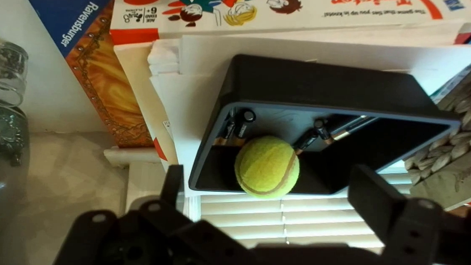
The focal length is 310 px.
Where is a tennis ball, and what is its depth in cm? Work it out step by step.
Position in the image: (267, 169)
Opposite edges: (234, 167), (299, 167)
Apparent size = 299 - 234 = 65 px
True size ≈ 6.1 cm
Depth = focal length · true size / apparent size = 310 · 6.1 / 65 = 29.1 cm
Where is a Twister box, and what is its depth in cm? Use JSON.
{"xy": [226, 6], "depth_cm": 22.5}
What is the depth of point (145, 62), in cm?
23.8
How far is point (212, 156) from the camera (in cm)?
32.7
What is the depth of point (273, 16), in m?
0.222
